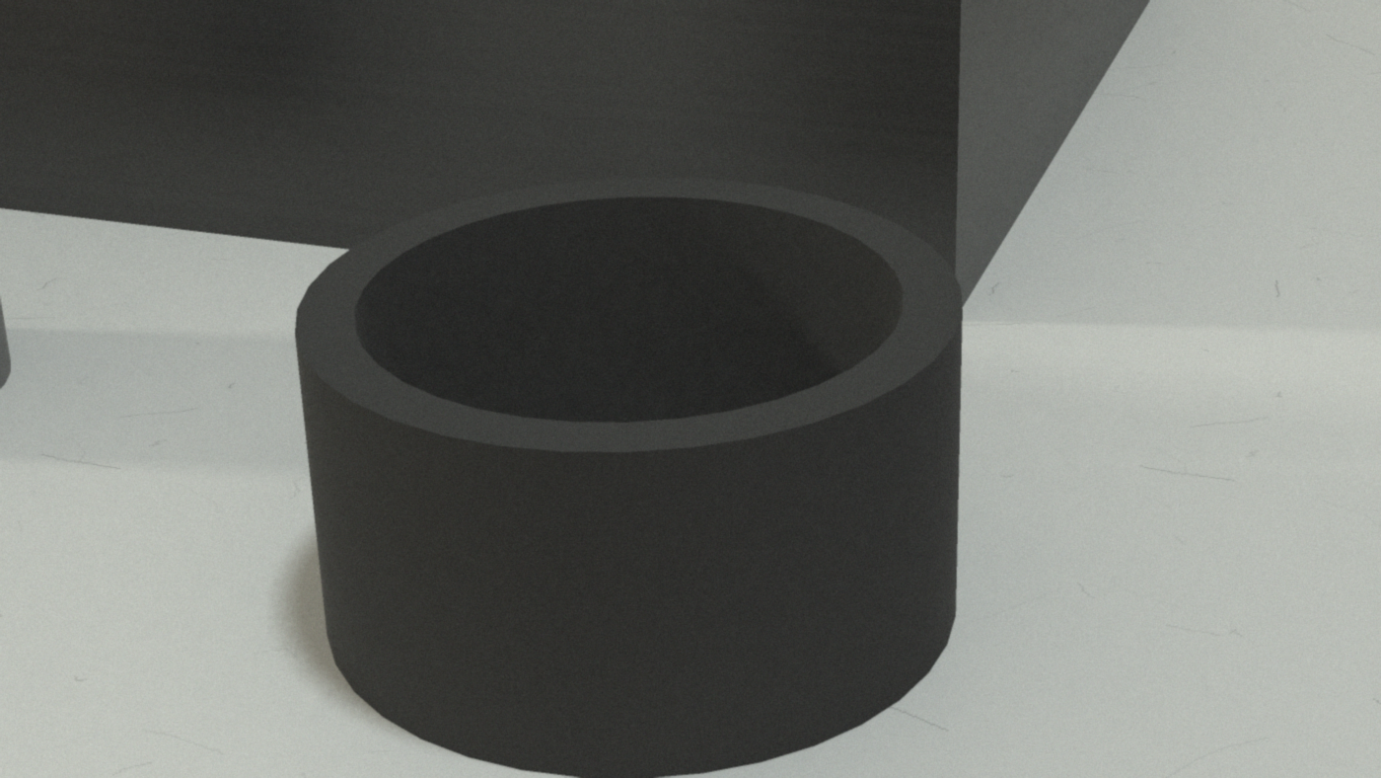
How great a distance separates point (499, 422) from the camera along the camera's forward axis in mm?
314

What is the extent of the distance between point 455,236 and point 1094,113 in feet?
0.715

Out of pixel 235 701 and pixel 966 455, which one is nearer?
pixel 235 701

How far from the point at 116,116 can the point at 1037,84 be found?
182 millimetres

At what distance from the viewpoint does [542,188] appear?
386 millimetres

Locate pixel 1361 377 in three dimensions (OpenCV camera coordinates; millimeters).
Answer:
(114, -2, 428)

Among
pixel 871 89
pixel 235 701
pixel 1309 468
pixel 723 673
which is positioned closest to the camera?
pixel 723 673

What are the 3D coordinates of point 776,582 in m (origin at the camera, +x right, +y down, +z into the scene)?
(0.011, 0.025, 0.319)

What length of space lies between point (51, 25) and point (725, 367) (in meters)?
0.178

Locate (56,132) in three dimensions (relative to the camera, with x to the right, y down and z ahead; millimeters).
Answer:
(-127, -51, 502)

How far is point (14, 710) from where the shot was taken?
34.6 cm

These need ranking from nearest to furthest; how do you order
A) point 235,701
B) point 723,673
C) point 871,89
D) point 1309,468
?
point 723,673 → point 235,701 → point 1309,468 → point 871,89

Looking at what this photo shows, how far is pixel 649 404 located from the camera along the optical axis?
39.7cm

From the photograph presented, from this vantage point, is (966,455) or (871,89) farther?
(871,89)

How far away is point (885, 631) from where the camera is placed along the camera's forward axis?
0.335m

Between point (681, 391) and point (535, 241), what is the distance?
0.114 ft

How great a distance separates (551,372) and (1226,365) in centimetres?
12.2

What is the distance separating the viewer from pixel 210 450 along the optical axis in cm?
41.5

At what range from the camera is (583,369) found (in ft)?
1.290

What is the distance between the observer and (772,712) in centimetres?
32.7

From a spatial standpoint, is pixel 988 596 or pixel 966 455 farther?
pixel 966 455

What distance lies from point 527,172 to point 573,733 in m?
0.169

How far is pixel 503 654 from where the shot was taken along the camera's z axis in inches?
12.70
